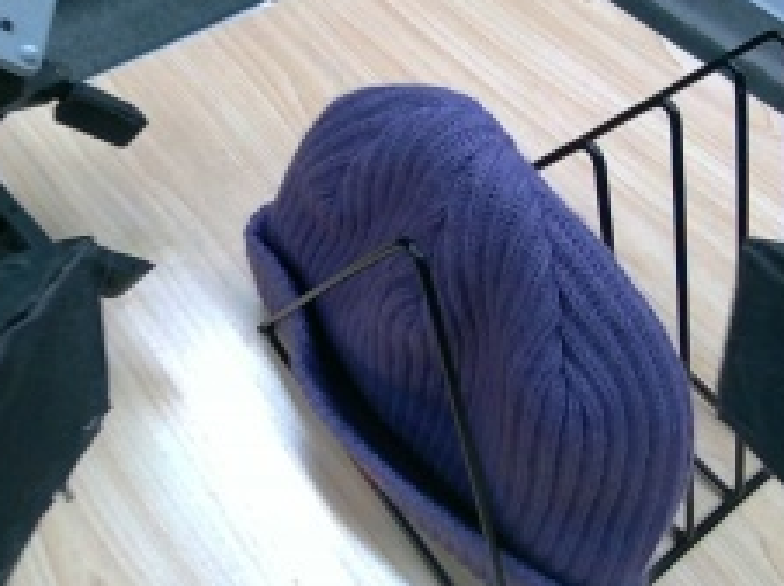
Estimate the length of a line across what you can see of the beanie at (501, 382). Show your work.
Physical size ≈ 18.0 cm
Edges: (308, 133), (646, 568)
Apparent size = √((646 − 308)² + (568 − 133)²) = 551 px
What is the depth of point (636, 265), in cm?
40.2
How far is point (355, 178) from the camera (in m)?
0.24
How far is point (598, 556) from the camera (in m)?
0.23
